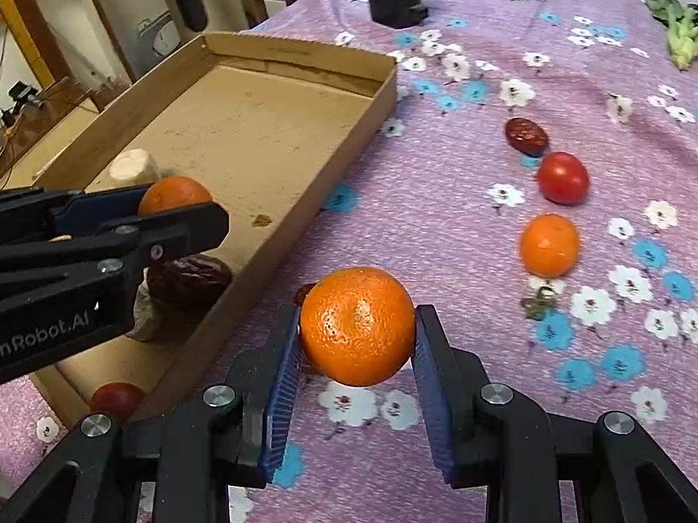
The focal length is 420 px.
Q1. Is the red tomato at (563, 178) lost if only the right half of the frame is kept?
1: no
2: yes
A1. 1

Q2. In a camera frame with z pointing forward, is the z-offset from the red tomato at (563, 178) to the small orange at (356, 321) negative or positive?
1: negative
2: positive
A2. 1

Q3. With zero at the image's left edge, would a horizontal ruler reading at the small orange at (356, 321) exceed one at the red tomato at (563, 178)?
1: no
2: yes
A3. 1

